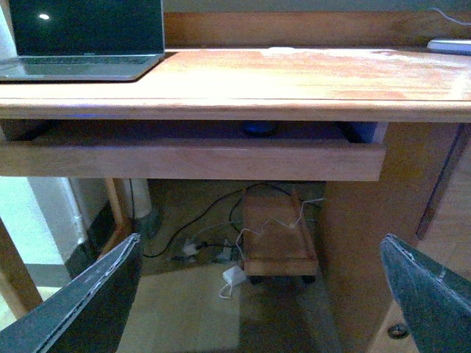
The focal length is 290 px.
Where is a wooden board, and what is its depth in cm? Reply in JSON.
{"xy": [282, 250], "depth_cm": 96.5}
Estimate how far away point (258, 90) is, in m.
0.393
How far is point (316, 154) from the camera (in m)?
0.372
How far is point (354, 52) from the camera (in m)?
0.667
